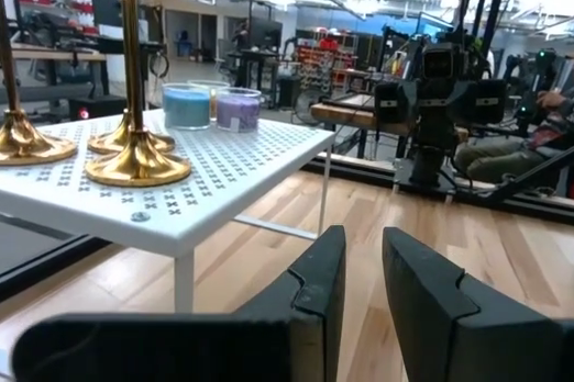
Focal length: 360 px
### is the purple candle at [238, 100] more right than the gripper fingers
No.

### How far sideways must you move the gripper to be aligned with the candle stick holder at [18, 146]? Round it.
Left 0.23 meters.

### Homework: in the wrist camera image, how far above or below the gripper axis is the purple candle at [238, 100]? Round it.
Up 0.01 meters.

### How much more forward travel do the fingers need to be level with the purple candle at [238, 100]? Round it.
About 0.32 meters.

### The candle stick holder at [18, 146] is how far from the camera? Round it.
About 0.25 meters.

